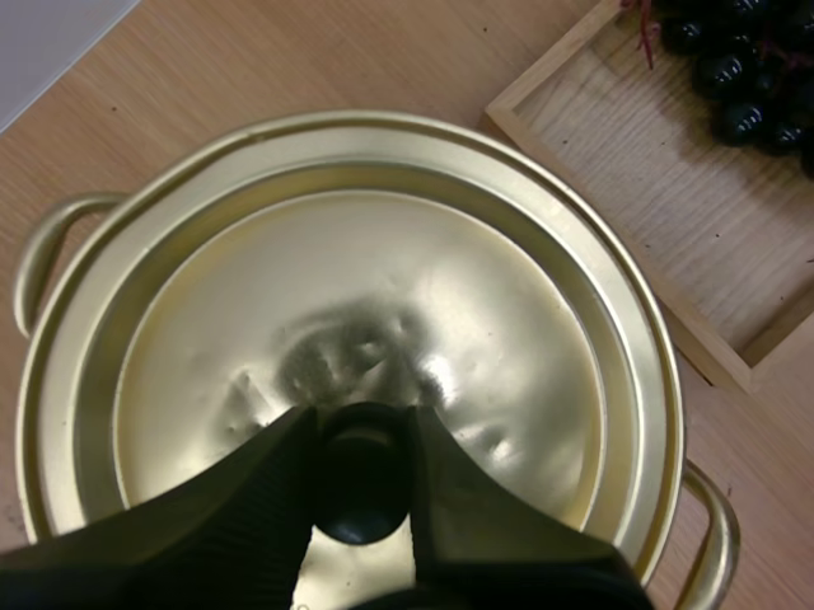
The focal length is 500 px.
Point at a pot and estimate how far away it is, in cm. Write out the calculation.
Pixel: (328, 261)
Endpoints: (15, 307), (676, 374)
Size in the image = sqrt((676 - 15)^2 + (374 - 307)^2) = 664 px
Physical size ≈ 18.2 cm
Distance = focal length * physical size / size in the image = 500 * 18.2 / 664 = 13.7 cm
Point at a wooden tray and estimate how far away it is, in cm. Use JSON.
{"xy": [714, 219], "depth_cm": 21.6}
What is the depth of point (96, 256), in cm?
13.1
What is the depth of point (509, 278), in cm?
14.6
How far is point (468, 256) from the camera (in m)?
0.145
